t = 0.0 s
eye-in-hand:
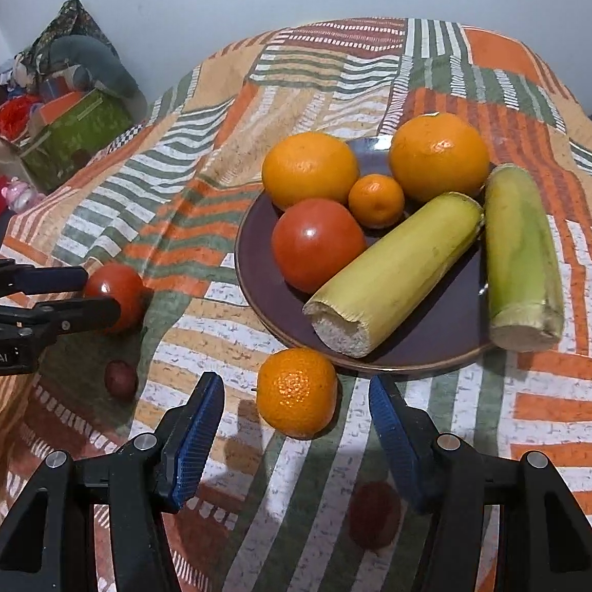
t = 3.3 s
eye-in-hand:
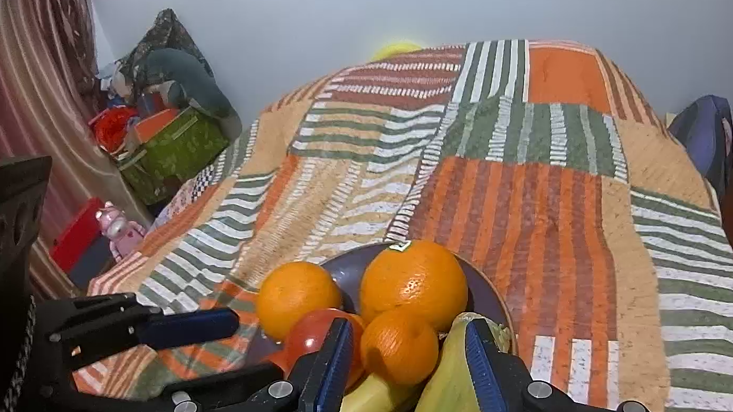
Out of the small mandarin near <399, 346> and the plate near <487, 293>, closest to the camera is the small mandarin.
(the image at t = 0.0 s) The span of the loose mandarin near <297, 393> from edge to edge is 0.033 m.
